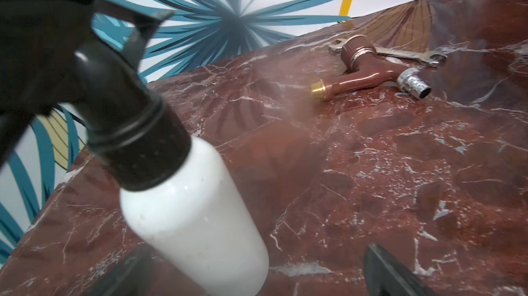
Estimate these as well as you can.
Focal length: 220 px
### Looking at the gripper, is the silver wrench at (x=396, y=52) off to its left or its right?
[A] right
[B] left
A

### Looking at the gripper, is the brown tap at (x=362, y=75) off to its left or its right?
[A] left
[B] right
B

### Determine the axial distance between the fingertips and the silver wrench at (x=396, y=52).
[A] 0.525 m
[B] 0.112 m
[C] 0.051 m
[D] 0.242 m
D

### From the wrist camera's point of view, how high or low is the silver wrench at (x=396, y=52) relative to the gripper's aim?
[A] down by 0.039 m
[B] up by 0.039 m
B

